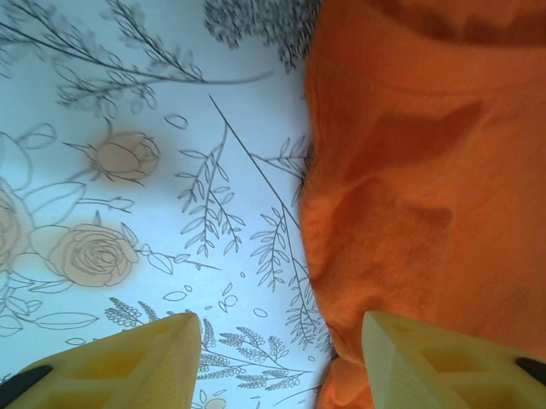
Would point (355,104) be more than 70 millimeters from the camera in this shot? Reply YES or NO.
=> YES.
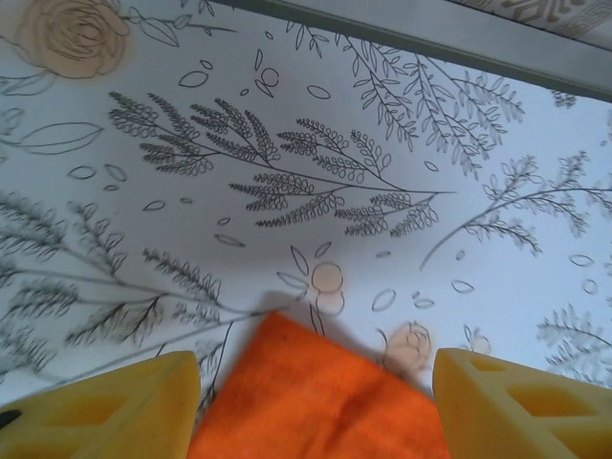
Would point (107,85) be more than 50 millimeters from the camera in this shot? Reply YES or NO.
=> YES.
